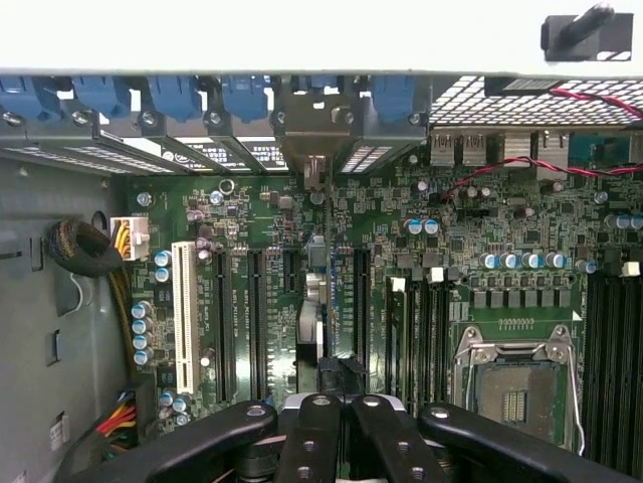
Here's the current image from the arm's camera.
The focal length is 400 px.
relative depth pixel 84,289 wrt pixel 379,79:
85 mm.
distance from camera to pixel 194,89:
110 mm.
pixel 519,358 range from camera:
240 mm.
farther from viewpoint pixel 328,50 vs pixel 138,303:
Pixel 138,303.
